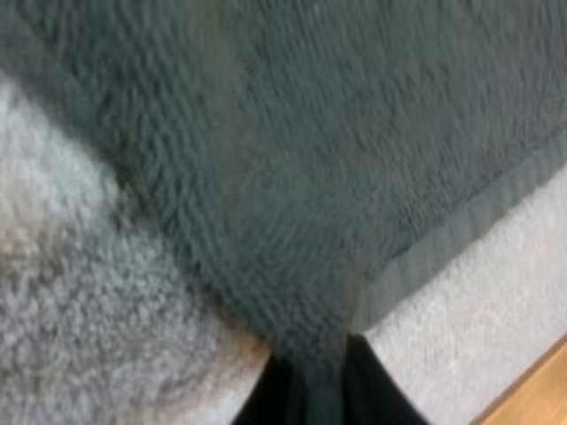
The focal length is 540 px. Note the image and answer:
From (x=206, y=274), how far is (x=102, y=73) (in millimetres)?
38

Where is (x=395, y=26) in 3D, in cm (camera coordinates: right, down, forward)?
(1.9, -3.7, 10.3)

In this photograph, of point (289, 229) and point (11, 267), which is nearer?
point (11, 267)

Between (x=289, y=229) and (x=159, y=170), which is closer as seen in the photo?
(x=159, y=170)

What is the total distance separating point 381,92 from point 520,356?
158mm

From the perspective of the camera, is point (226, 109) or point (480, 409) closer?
point (226, 109)

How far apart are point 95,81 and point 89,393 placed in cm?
5.0

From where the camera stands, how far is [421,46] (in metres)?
0.109

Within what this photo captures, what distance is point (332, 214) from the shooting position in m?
0.112

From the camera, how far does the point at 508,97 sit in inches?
5.20

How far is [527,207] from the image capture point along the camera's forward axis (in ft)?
0.522

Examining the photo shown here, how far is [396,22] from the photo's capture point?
103 millimetres

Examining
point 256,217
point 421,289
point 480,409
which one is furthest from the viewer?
point 480,409

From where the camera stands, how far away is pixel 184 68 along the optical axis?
0.080 meters

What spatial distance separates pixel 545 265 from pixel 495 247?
43 millimetres

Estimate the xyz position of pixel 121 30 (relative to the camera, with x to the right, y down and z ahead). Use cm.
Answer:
(-2.3, -2.6, 7.3)

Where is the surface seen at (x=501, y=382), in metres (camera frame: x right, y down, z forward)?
(0.083, 0.064, 0.218)

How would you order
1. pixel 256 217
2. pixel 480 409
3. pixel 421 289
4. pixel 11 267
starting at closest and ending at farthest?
pixel 11 267 → pixel 256 217 → pixel 421 289 → pixel 480 409

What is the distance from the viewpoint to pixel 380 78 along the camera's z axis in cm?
10.6

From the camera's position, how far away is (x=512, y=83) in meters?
0.131

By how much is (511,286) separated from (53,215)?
14.3 cm

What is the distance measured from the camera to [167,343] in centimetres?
9.5

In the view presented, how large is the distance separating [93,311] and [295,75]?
51mm
